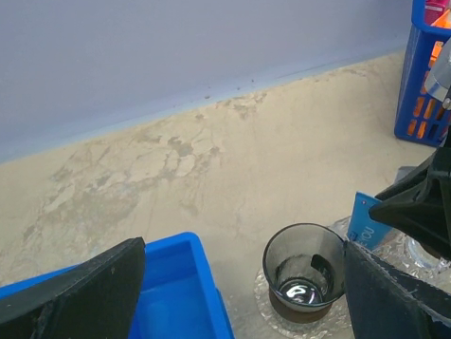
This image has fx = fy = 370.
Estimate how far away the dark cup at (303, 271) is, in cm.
35.9
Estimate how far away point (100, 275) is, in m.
0.106
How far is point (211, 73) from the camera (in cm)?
63.4
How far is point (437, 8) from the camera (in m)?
0.507
